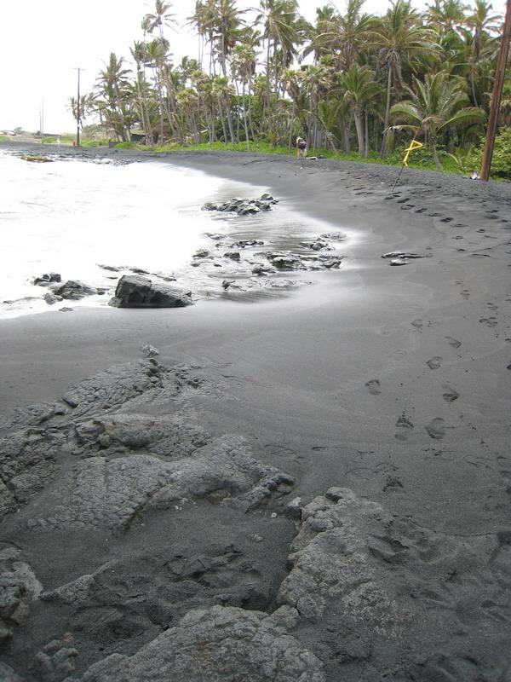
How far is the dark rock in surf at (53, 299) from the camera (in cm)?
528.5
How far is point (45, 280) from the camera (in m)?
6.211
